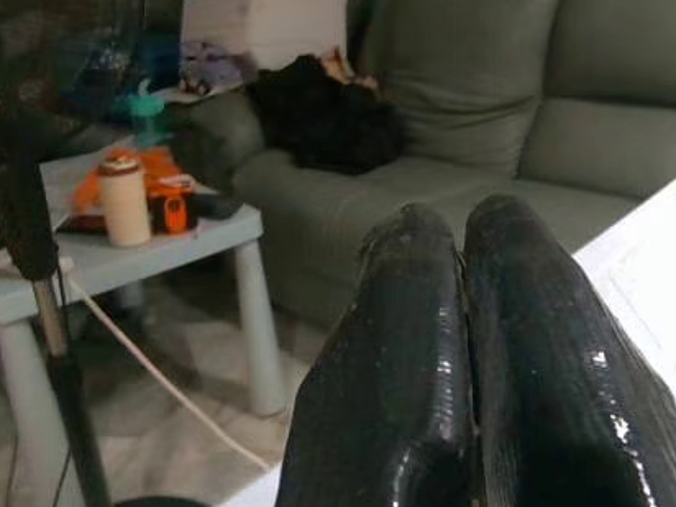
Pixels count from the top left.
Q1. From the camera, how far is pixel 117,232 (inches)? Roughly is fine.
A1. 45 inches

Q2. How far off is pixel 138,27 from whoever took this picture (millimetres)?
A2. 669 millimetres

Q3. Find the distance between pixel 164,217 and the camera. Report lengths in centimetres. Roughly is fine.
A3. 119 centimetres

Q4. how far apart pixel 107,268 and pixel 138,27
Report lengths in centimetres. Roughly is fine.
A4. 53 centimetres

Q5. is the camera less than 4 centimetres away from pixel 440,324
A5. Nope

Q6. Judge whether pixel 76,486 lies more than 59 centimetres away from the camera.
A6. Yep

